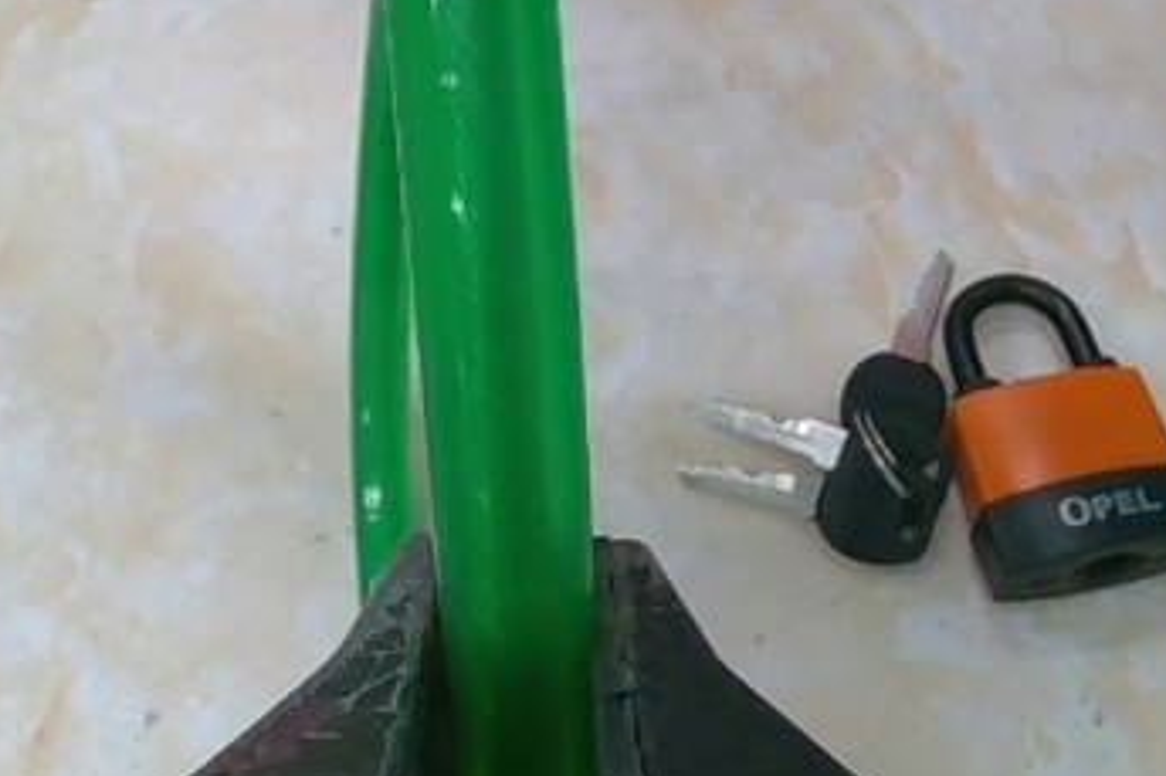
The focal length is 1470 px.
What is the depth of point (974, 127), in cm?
35.8
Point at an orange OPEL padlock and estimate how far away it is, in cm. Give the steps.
Location: (1089, 506)
Opposite edges: (954, 452), (1152, 408)
Size in the image = sqrt((1152 - 954)^2 + (452 - 408)^2) = 203 px
Physical size ≈ 4.1 cm
Depth = focal length * physical size / size in the image = 1470 * 4.1 / 203 = 29.7 cm
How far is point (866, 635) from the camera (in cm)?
30.1
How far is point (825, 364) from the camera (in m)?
0.329
